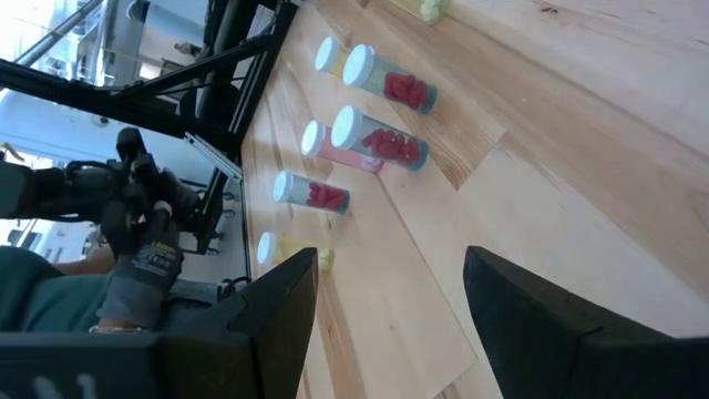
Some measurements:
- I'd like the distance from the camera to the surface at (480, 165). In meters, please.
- 0.201 m.
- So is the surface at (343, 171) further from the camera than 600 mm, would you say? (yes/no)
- No.
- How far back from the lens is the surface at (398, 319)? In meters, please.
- 0.231 m.
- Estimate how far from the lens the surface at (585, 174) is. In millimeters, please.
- 151 mm.
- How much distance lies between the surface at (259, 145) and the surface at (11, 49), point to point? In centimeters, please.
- 447.0 cm.
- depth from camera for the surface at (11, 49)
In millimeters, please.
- 3462 mm.
